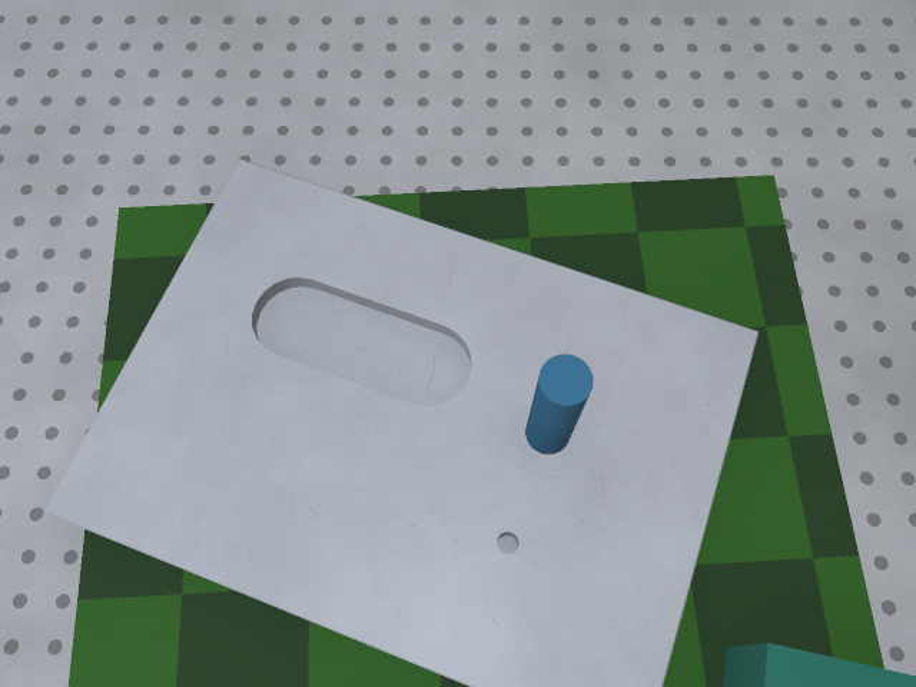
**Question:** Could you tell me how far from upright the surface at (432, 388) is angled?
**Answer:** 90°

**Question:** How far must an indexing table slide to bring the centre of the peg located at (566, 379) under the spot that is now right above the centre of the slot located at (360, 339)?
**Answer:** 70 millimeters

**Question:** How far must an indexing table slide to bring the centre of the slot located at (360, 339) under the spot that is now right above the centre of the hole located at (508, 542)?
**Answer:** 83 millimeters

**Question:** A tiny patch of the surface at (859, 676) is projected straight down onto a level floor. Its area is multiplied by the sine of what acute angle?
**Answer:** 90°

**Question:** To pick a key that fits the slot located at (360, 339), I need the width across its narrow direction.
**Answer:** 30 millimeters

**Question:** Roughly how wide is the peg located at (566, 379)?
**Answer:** 15 millimeters

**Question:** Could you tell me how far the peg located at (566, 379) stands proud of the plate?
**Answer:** 52 millimeters

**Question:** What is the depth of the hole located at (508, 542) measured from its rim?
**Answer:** 8 millimeters

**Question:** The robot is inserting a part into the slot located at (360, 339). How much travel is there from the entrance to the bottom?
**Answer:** 8 millimeters

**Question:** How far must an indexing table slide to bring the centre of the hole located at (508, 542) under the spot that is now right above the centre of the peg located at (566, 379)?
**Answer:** 38 millimeters

